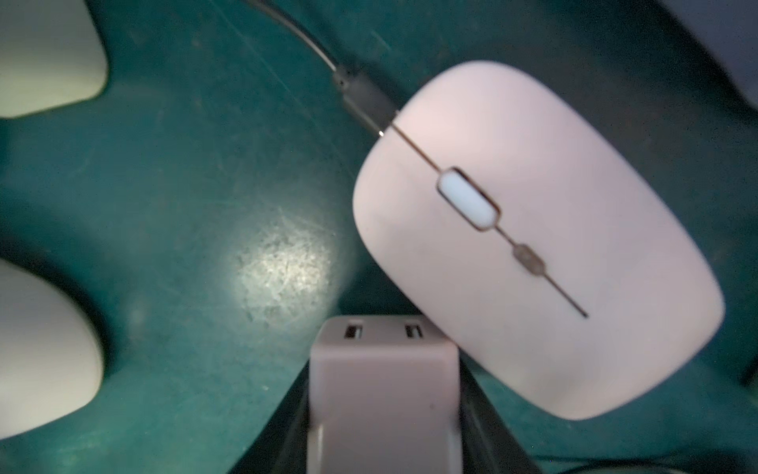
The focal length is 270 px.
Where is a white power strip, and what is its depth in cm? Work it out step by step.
Position in the image: (385, 376)
Edge pixels: (308, 395), (459, 395)
Size in pixels = 459 − 308 = 151 px
Physical size ≈ 4.1 cm
Depth = focal length × physical size / size in pixels = 270 × 4.1 / 151 = 7.3 cm
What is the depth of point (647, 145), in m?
0.080
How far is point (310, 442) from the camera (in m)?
0.071
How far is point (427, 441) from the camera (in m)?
0.070
